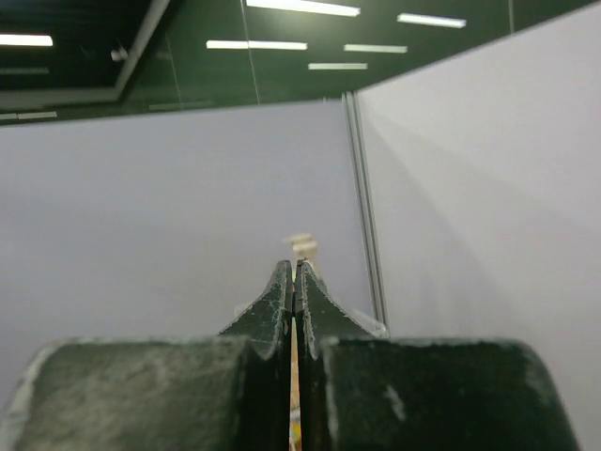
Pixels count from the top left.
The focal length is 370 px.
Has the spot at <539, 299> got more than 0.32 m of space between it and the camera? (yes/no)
yes

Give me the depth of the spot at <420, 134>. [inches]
Around 33.7 in.

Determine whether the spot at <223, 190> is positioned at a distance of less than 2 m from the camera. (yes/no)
yes

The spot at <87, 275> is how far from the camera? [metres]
The camera is 0.772 m from the spot at <87, 275>.

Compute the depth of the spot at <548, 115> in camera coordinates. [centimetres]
I'd say 61.8 cm.

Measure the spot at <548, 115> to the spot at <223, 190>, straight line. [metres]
Around 0.676 m, point to point.

